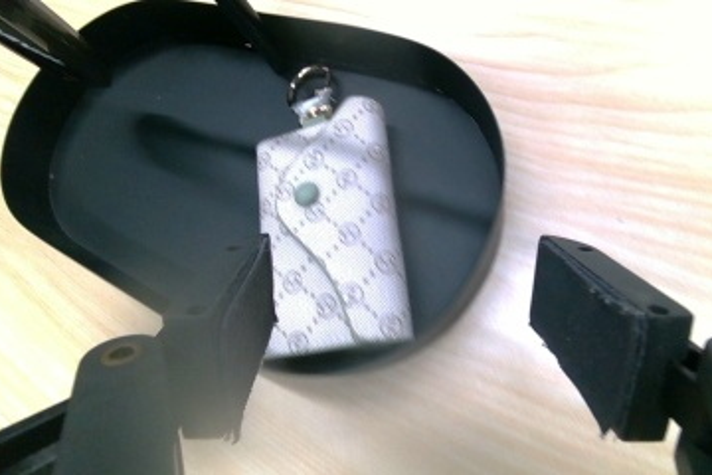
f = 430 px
Input: Could a parallel gripper set to 30 mm close around the grey patterned key pouch? (yes/no)
Output: no
Input: At what distance from the camera does the grey patterned key pouch appear? I need it in mm.
Output: 176 mm
